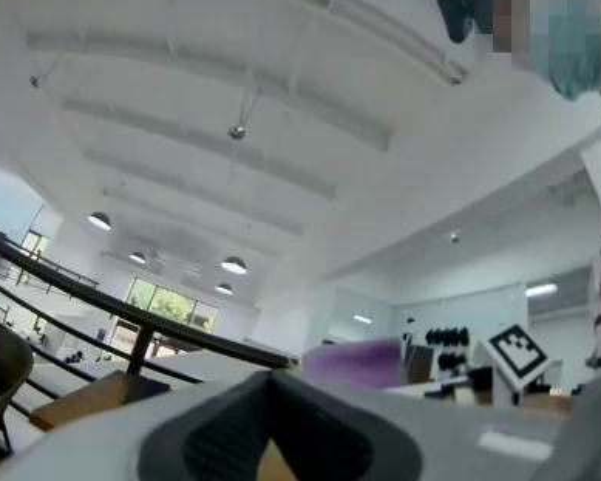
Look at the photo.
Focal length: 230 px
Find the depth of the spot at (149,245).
Somewhere near 6.210 meters.
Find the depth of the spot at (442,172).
Somewhere near 2.267 meters.
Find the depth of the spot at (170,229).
Somewhere near 6.213 meters.
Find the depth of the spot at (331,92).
Somewhere near 2.929 meters.
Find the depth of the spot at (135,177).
Somewhere near 4.684 meters.
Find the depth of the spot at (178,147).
Somewhere near 4.129 meters.
